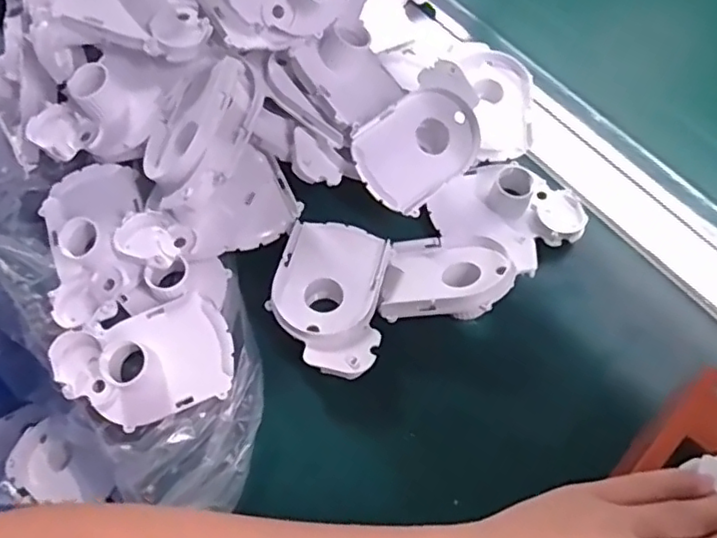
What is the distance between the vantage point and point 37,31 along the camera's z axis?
352 mm

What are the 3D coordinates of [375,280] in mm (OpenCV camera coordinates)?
(10, 7, 388)

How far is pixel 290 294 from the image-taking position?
15.10 inches

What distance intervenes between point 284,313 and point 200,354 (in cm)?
5.5

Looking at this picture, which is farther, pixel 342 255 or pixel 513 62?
pixel 513 62

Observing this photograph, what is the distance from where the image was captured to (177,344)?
1.229ft

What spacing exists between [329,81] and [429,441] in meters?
0.235

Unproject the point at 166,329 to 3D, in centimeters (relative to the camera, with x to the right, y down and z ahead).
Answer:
(-11.6, 3.7, 37.8)

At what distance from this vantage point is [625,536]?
0.829 ft

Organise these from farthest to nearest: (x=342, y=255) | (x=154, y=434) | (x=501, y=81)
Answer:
(x=501, y=81)
(x=342, y=255)
(x=154, y=434)

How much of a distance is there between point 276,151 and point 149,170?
8.8 centimetres

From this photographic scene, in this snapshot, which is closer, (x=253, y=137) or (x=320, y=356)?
(x=320, y=356)

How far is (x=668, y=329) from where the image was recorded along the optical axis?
418 mm

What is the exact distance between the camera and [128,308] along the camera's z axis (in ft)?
1.297

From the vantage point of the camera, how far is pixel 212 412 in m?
0.363

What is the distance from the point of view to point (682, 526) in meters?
0.271

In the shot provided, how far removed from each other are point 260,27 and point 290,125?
68 mm

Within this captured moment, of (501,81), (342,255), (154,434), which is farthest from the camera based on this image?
(501,81)

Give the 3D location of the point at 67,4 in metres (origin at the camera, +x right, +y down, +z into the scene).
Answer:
(-0.182, -0.165, 0.389)

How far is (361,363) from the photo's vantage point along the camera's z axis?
0.364 metres

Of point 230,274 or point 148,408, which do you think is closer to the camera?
point 148,408

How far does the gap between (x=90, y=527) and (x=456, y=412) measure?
0.201 metres

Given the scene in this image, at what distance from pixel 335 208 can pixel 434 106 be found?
9.3 centimetres
